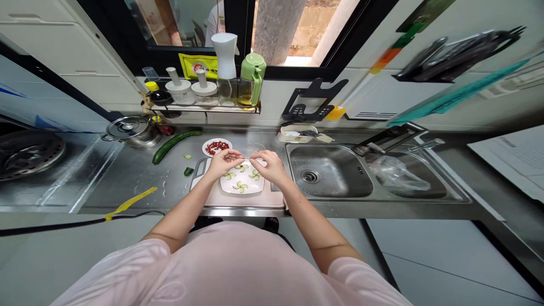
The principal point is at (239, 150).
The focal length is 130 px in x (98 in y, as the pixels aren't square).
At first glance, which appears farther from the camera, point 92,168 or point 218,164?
point 92,168

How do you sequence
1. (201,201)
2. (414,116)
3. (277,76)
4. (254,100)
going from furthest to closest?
(414,116)
(277,76)
(254,100)
(201,201)

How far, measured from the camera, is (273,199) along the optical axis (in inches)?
21.14

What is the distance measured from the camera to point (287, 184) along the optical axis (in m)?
0.336

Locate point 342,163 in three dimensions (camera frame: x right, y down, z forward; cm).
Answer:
(61.3, 10.1, 80.4)

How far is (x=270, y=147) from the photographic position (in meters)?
0.706

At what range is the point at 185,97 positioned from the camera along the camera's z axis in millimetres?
437

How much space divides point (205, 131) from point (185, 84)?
0.367m

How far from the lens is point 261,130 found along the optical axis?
745 millimetres

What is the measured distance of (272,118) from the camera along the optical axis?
687mm

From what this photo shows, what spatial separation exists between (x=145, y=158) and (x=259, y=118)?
62.6 centimetres

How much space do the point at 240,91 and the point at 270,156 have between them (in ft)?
0.941

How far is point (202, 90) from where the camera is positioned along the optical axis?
40.8cm

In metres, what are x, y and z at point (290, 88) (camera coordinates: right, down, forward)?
(0.223, -0.355, 0.585)

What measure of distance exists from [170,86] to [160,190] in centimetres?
51.1

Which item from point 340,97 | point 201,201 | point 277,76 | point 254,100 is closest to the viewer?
point 201,201

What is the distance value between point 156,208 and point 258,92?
65.1 centimetres

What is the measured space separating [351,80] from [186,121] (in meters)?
0.699

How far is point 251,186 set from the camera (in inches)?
21.64

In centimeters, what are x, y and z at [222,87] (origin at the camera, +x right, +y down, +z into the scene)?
(-5.0, -25.6, 41.6)

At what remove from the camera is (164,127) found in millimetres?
658

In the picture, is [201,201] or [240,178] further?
[240,178]

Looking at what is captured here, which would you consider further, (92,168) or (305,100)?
(92,168)
